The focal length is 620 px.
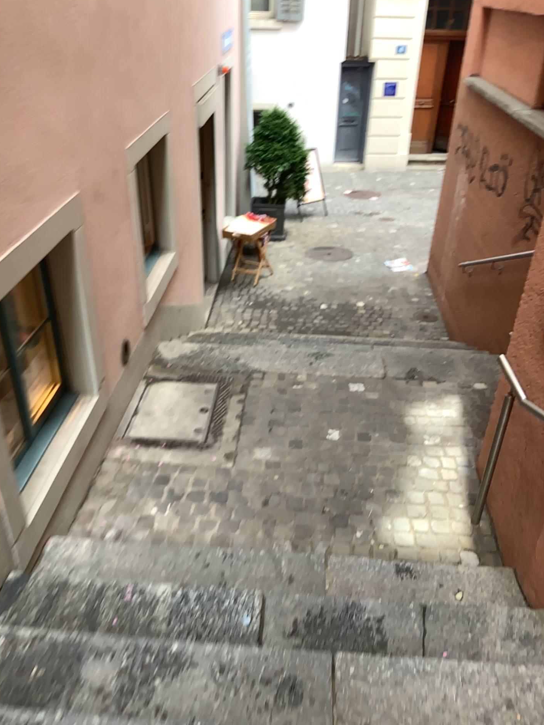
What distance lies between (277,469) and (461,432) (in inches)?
47.4

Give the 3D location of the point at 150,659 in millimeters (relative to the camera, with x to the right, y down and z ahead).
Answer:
(-386, 943, 1975)

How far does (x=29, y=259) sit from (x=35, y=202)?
9.8 inches

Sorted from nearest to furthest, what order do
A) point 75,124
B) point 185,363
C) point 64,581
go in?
point 64,581
point 75,124
point 185,363

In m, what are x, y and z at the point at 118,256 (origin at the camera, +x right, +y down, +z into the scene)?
(-0.90, -0.62, 3.62)

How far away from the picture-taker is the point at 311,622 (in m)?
2.27

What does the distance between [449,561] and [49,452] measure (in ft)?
6.17

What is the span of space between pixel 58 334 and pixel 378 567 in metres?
1.92

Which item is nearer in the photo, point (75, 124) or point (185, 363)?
point (75, 124)

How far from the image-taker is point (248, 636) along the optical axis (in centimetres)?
220

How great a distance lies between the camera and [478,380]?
14.4 ft

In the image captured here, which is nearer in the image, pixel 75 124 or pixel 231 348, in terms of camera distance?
pixel 75 124

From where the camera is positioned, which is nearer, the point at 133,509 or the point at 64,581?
the point at 64,581

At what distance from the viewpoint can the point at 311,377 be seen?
4397 millimetres

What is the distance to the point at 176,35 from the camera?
4909 mm

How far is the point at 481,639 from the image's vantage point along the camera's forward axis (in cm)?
223

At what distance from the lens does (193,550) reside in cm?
282

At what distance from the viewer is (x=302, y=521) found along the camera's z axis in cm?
314

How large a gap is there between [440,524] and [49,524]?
1.88m

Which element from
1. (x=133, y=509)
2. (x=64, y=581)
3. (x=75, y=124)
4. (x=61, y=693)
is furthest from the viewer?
(x=133, y=509)

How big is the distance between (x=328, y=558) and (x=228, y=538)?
50cm

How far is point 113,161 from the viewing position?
11.2 ft

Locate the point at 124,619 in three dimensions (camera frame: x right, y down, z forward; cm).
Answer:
(-53, 93, 224)
